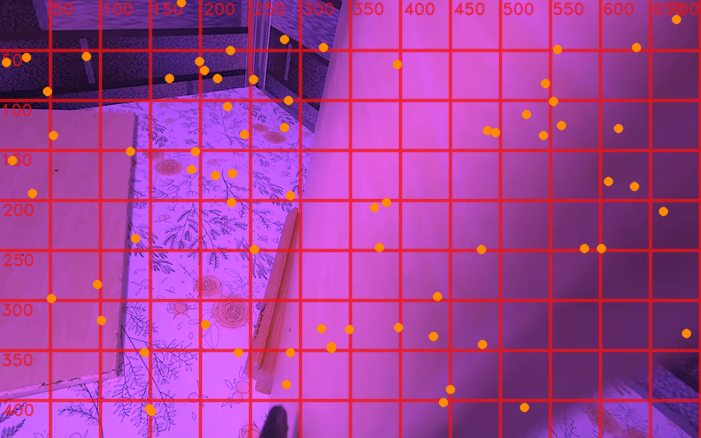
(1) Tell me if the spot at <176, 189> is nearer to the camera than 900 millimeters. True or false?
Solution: True.
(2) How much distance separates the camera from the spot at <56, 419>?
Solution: Approximately 239 millimeters.
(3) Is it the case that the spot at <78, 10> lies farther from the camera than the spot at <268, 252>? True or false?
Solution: True.
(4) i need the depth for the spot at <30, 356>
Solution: 258 millimeters.
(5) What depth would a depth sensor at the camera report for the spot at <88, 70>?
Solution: The spot at <88, 70> sits about 561 millimeters away.
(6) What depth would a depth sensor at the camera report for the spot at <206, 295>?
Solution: It's roughly 355 millimeters from the lens.
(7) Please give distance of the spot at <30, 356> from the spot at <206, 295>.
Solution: roughly 155 millimeters
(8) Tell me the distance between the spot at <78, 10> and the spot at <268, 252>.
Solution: It comes to 495 millimeters.
